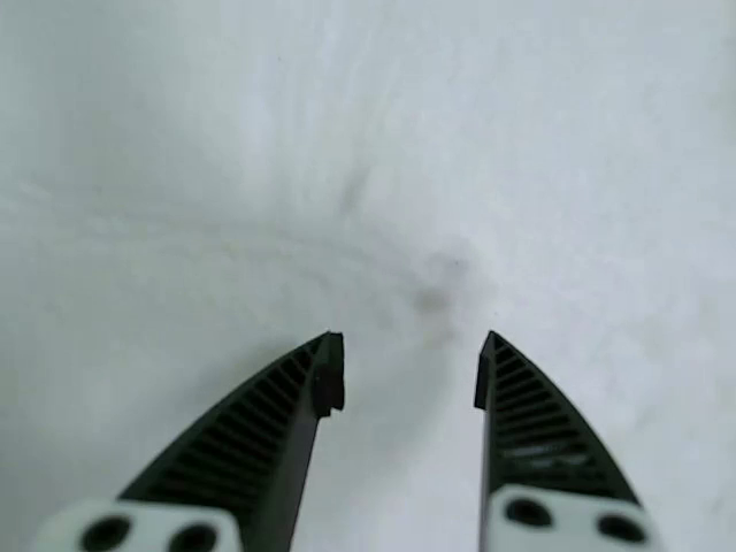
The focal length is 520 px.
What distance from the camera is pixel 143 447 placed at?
14.1 centimetres

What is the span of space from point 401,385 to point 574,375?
0.045 metres

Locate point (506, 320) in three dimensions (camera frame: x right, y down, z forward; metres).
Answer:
(0.036, 0.012, 0.135)

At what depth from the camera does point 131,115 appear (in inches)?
5.49

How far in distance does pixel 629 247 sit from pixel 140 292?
0.129 metres

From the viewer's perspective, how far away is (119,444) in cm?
14.1

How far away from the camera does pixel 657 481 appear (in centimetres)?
13.4

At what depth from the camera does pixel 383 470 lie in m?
0.138

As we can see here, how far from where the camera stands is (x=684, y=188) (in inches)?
5.21

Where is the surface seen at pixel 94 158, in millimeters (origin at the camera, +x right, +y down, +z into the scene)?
(-73, -31, 140)

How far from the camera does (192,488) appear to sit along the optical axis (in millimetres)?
82

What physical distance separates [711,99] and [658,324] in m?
0.059

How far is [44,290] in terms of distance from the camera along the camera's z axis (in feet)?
0.465

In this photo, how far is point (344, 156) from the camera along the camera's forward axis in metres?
0.137

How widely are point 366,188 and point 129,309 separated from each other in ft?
0.235

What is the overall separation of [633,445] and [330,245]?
9.4 cm

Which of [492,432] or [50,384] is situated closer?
[492,432]

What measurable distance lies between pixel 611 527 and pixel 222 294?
103 millimetres

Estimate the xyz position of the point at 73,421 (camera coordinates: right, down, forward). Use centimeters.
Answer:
(-8.0, 4.0, 14.2)

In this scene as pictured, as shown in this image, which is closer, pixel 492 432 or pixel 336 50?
pixel 492 432
